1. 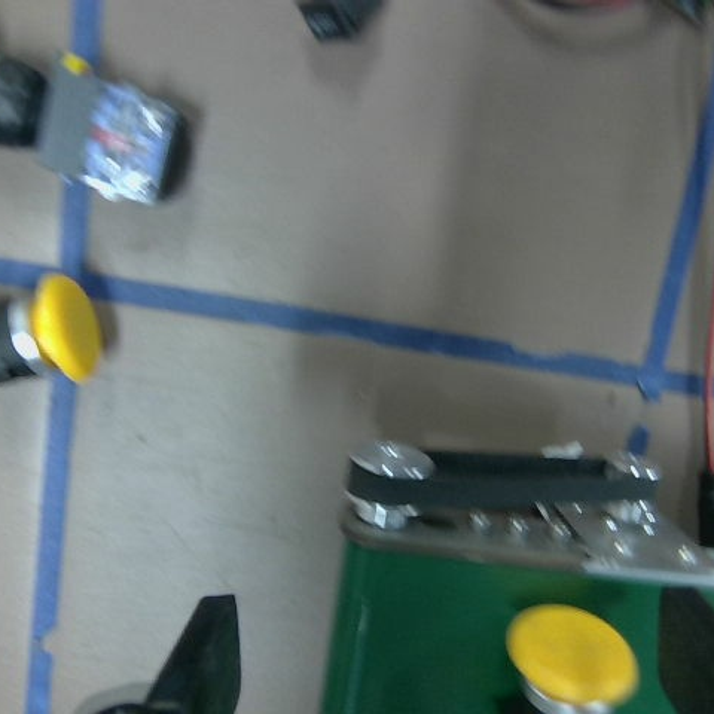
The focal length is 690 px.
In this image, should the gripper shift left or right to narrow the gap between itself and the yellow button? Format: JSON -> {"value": "right"}
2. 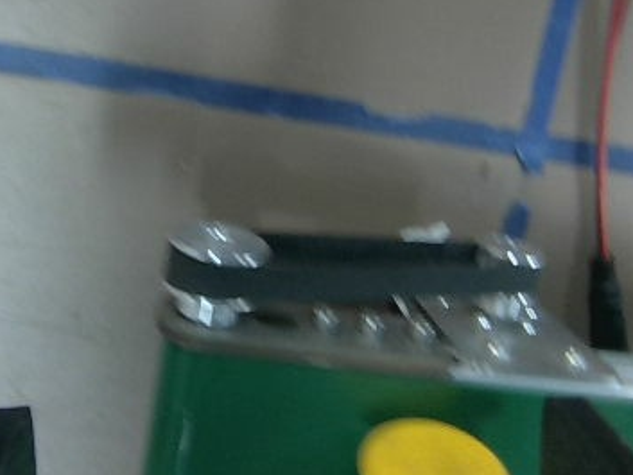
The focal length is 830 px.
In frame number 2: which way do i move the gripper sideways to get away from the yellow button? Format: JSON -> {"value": "left"}
